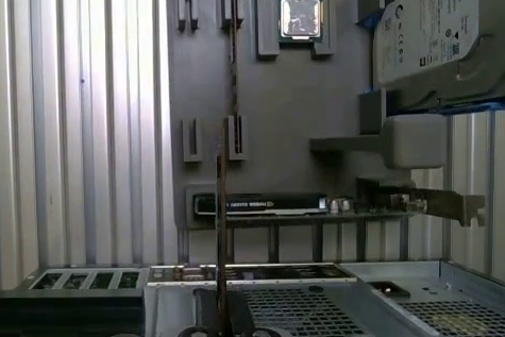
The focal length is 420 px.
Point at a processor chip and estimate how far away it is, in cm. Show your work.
Pixel: (300, 11)
Opposite edges: (279, 18), (320, 18)
Size in the image = 320 - 279 = 41 px
Actual size ≈ 3.4 cm
Depth = focal length * actual size / size in the image = 420 * 3.4 / 41 = 34.8 cm
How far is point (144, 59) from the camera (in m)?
0.35
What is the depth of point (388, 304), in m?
0.27
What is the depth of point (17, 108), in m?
0.35
